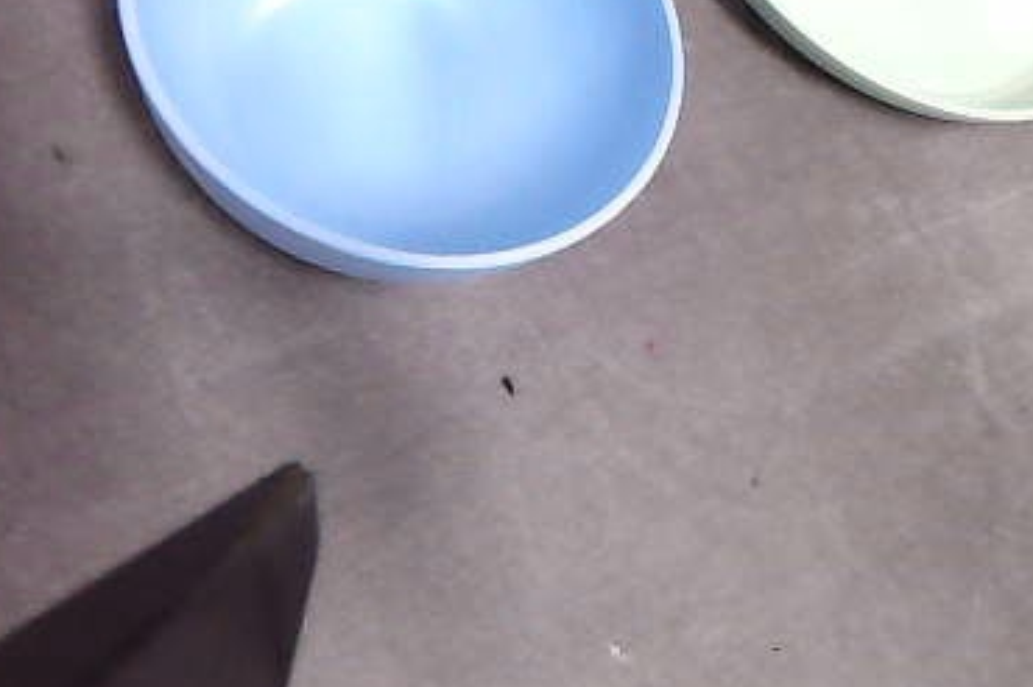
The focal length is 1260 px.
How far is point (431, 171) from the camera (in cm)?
34.3
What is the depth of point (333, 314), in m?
0.325
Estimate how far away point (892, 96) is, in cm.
41.5
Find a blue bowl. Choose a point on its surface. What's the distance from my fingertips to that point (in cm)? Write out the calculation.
Where the fingertips would meet: at (706, 493), depth ≈ 12.3 cm
Blue bowl: at (406, 40), depth ≈ 35.8 cm
Ahead = object depth - fingertip depth = 35.8 - 12.3 = 23.5 cm
Right of the fingertips ≈ -8.3 cm
Down from the fingertips ≈ -7.2 cm
Straight-line distance = sqrt(ahead^2 + right^2 + down^2) = sqrt(23.5^2 + (-8.3)^2 + (-7.2)^2) = 25.9 cm
